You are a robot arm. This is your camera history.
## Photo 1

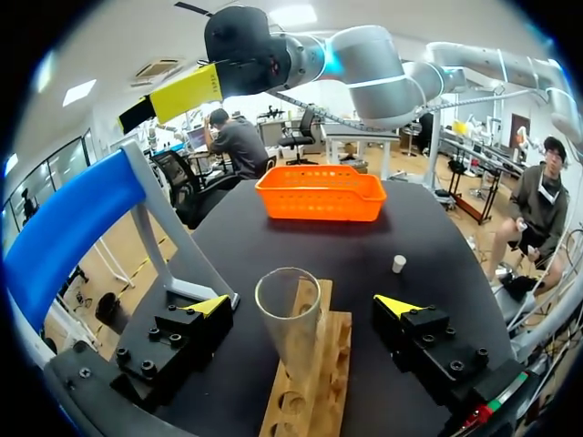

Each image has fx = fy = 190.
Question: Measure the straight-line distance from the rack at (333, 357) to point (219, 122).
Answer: 178.6 centimeters.

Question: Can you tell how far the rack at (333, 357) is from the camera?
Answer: 19.4 centimeters.

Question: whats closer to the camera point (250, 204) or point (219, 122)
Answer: Point (250, 204).

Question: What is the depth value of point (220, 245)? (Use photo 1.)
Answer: 40.9 centimeters.

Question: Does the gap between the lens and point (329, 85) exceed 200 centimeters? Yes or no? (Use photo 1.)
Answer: Yes.

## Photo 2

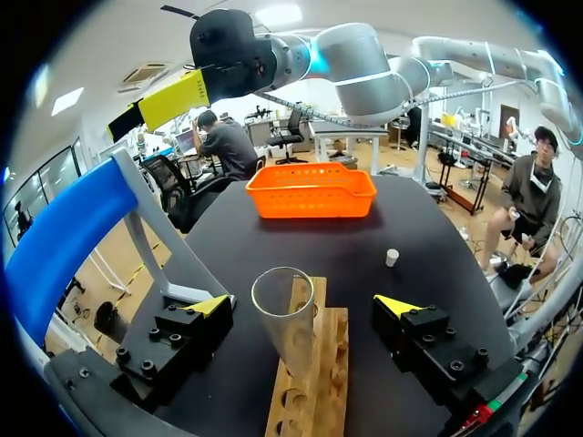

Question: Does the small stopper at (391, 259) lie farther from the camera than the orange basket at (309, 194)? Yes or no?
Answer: No.

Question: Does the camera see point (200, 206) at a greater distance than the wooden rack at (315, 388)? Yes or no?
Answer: Yes.

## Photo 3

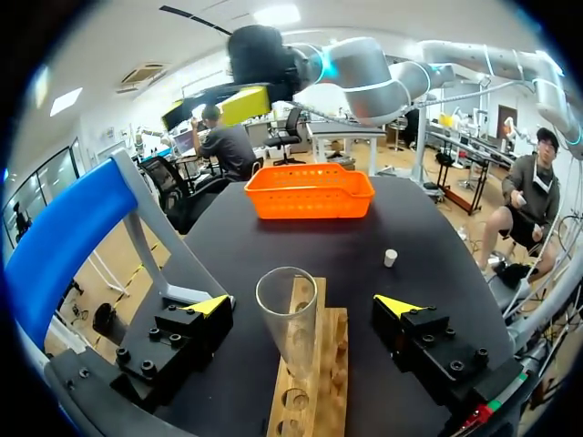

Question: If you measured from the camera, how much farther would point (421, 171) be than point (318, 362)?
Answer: 187.4 centimeters.

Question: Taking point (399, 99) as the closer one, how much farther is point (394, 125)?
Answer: 319.9 centimeters.

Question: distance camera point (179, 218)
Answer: 104.4 centimeters.

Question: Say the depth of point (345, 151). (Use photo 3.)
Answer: 278.2 centimeters.

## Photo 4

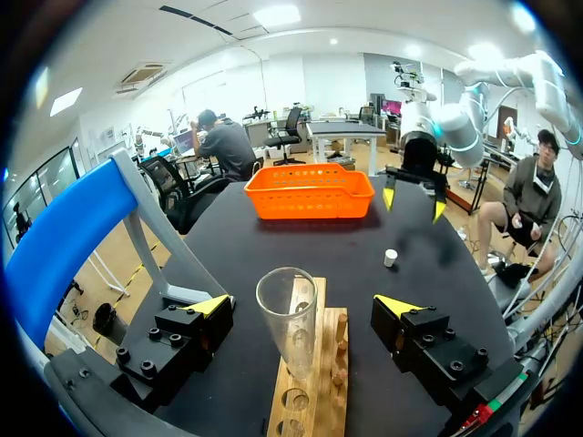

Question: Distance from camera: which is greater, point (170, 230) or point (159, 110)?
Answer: Point (159, 110).

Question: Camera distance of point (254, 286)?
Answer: 31.6 centimeters.

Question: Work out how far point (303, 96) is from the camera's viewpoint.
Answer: 408.4 centimeters.

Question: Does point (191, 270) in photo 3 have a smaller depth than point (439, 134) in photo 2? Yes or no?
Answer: Yes.

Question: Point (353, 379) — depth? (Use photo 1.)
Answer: 17.6 centimeters.

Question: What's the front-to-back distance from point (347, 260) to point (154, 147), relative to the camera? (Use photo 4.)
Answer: 207.5 centimeters.

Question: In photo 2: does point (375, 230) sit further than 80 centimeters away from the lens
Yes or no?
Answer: No.

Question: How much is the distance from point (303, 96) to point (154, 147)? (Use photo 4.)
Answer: 366.6 centimeters.

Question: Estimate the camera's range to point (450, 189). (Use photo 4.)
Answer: 212.7 centimeters.

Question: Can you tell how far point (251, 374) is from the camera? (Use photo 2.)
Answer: 19.2 centimeters.

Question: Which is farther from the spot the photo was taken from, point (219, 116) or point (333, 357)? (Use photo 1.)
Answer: Point (219, 116).

